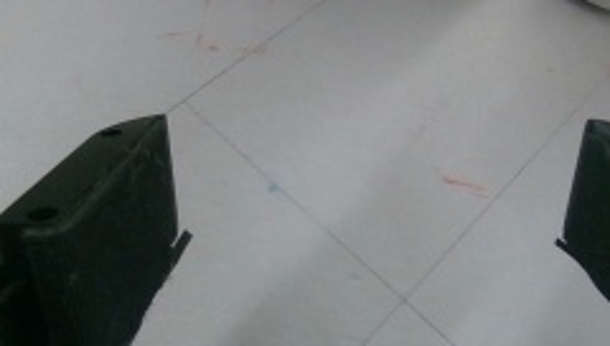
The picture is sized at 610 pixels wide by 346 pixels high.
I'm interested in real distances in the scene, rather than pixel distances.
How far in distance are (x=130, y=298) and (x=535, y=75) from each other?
0.512 ft

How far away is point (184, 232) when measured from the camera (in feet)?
0.509

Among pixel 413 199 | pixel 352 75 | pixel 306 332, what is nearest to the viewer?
pixel 306 332

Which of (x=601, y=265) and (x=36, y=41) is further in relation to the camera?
(x=36, y=41)

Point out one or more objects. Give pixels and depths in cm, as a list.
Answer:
- white table (344, 39): 19.5 cm

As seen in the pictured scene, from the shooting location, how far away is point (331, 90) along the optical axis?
183 mm

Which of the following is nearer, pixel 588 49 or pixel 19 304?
pixel 19 304

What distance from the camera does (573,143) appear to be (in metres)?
0.175

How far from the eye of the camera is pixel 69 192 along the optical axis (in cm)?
8.1

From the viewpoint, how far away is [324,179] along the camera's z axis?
0.547ft

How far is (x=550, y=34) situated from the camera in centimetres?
19.9

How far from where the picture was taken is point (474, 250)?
15.6 cm

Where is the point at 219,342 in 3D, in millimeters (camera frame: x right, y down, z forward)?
(-22, 44, 142)

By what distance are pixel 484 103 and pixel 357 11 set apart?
0.186ft

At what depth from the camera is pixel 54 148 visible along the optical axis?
17.0 centimetres

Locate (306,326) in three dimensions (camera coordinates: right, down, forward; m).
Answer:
(0.001, 0.041, 0.144)

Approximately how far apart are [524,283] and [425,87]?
72mm

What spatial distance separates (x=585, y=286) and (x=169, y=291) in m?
0.116
